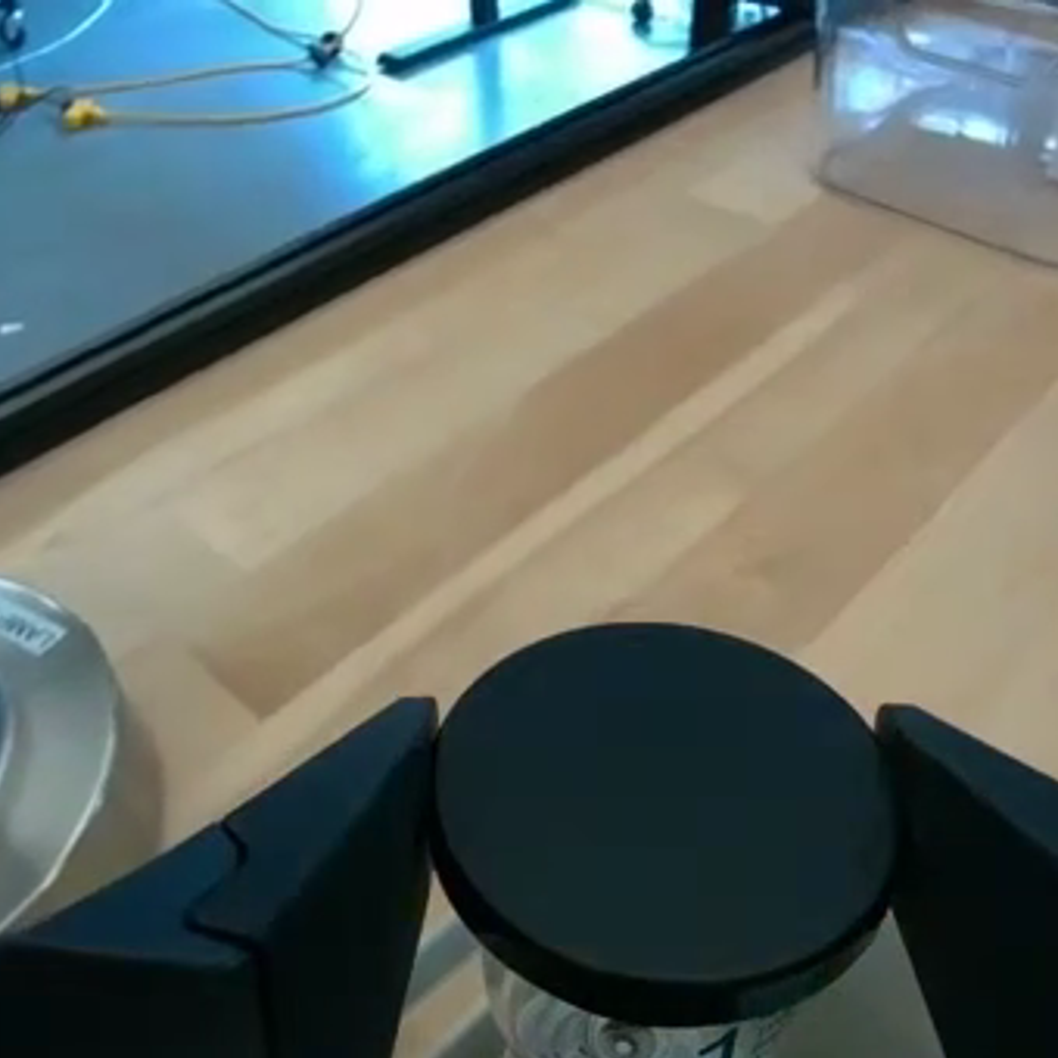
**Question:** How far does the camera sit from the black round cap?
a: 4 in b: 2 in
**Answer:** a

**Question:** Wider than 1 in? I mean the black round cap.
a: No b: Yes
**Answer:** b

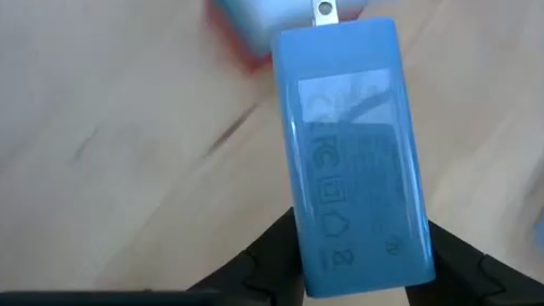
**Question:** How far does the camera sit from the lilac-blue charger block?
a: 3 in b: 6 in
**Answer:** a

**Question:** Wider than 2.7 in? I mean the lilac-blue charger block.
a: Yes b: No
**Answer:** b

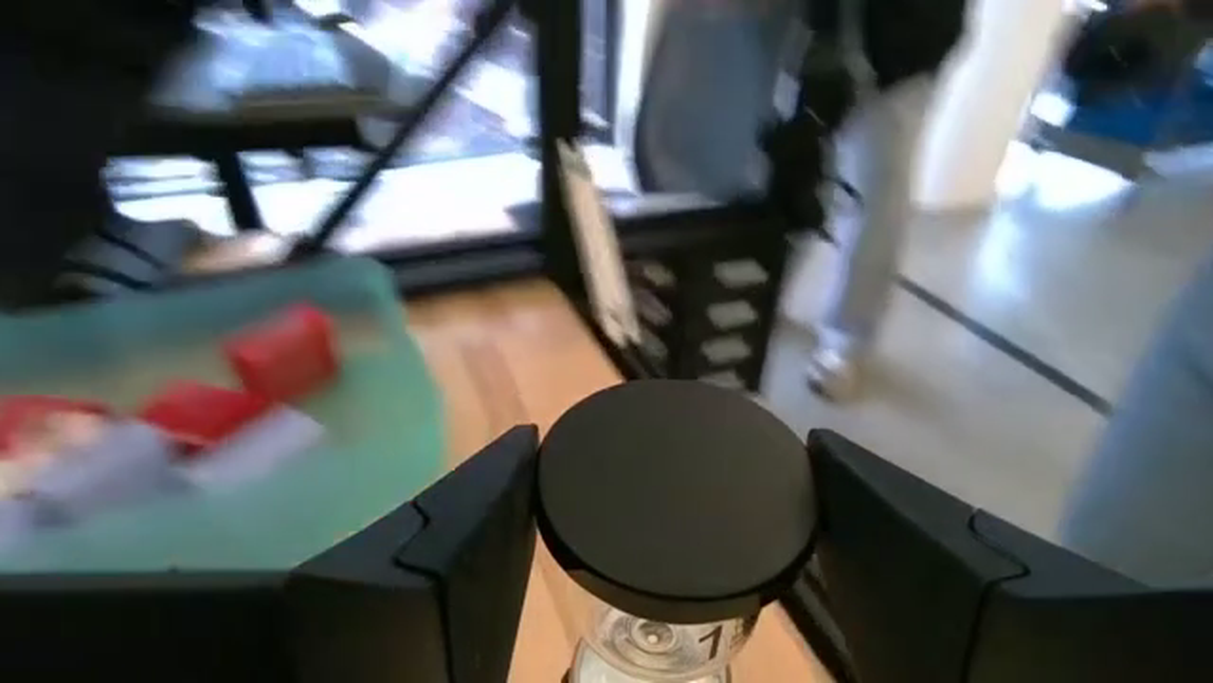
**Question:** How far does the camera sit from the round black top cap?
a: 5 in b: 3 in c: 8 in
**Answer:** b

**Question:** Wider than 3.7 in? I mean the round black top cap.
a: Yes b: No
**Answer:** b

